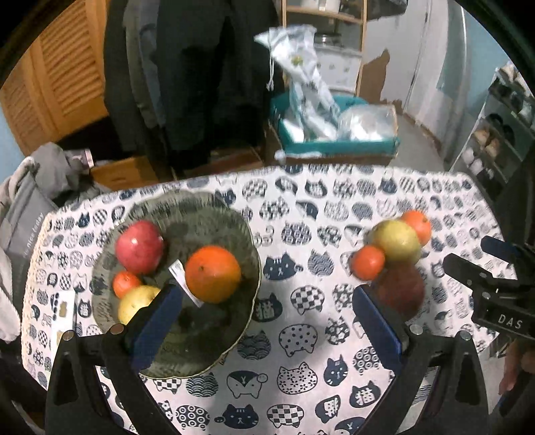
Prompt: Which side border of the image, left or right, has less space between it and the yellow apple at (140, 296)?
Response: left

Prompt: If arms enter from the left and right edges of the photo and the nearer arm always does the grasp, should the right arm take the yellow apple at (140, 296)?
Response: no

